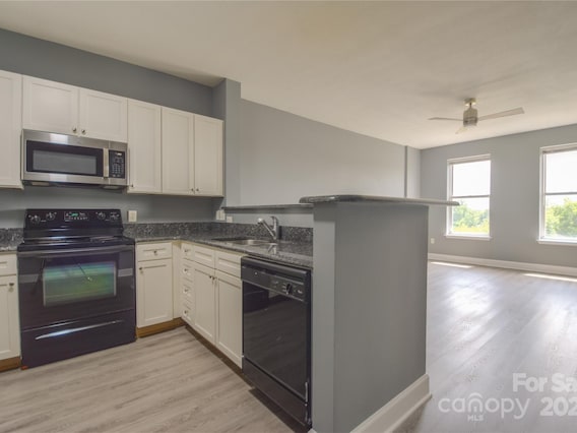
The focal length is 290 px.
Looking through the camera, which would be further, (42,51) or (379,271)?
(42,51)

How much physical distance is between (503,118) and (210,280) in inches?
208

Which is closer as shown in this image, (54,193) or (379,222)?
(379,222)

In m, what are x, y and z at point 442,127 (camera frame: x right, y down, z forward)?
(2.89, -1.67, 5.36)

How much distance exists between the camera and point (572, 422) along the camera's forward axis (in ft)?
5.19

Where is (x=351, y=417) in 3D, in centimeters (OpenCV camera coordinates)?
(30, 95, 136)

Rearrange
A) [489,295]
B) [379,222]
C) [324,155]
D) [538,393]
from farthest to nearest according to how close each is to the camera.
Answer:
[324,155]
[489,295]
[538,393]
[379,222]

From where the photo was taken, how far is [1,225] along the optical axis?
8.09 ft

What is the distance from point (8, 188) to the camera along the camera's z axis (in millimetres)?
2449

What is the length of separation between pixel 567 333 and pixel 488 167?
4.43 m

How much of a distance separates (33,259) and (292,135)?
365cm

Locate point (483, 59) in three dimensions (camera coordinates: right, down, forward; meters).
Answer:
(2.04, -1.64, 2.99)

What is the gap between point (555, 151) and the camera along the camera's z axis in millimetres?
5295

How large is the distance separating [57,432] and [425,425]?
6.45ft

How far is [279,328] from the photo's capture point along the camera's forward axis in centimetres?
155

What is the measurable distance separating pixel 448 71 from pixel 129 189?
3.67 meters

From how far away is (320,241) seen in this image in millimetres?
1310

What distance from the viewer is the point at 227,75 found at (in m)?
3.40

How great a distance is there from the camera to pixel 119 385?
6.36ft

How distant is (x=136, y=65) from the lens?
10.3 ft

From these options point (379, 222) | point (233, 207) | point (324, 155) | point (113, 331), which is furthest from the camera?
point (324, 155)

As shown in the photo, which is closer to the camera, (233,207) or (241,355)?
(241,355)

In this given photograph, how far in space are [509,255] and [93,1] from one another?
24.1 feet
